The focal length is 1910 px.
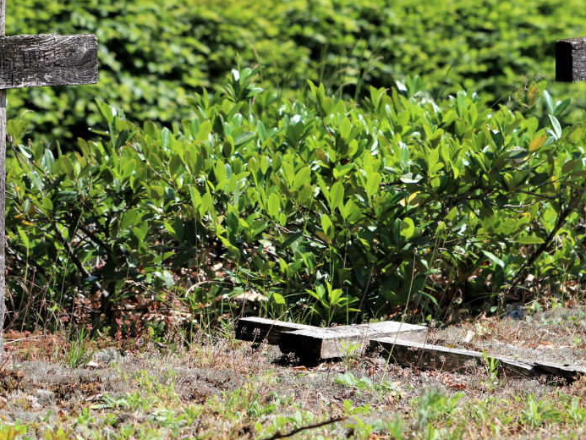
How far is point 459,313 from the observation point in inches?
379

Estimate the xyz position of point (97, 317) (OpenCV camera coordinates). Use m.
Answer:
(-0.95, 0.47, 9.23)

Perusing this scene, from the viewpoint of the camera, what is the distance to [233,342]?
850 centimetres

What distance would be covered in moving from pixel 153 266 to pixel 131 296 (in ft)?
1.36

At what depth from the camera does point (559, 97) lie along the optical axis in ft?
62.3

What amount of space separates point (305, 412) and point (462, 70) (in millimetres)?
12480

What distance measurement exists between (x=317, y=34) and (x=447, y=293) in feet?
27.4

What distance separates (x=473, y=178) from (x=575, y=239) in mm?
1718

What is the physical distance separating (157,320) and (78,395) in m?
2.16

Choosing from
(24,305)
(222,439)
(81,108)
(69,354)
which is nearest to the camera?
(222,439)

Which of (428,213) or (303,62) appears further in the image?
(303,62)

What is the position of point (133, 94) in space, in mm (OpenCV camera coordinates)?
(-1425, -1120, 16974)

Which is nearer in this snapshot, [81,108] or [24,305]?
[24,305]

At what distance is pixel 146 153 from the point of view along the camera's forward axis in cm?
911

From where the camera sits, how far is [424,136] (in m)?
9.82

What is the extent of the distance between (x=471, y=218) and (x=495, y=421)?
3105 millimetres

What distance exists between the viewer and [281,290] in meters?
9.07

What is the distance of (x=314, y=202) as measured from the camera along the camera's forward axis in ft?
29.5

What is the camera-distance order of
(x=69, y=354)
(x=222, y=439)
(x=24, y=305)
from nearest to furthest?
(x=222, y=439) < (x=69, y=354) < (x=24, y=305)

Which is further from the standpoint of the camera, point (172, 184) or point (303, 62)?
point (303, 62)

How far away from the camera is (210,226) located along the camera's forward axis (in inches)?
349

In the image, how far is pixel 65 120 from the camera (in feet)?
54.7

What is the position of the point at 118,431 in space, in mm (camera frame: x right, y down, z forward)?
(-583, 706, 6382)
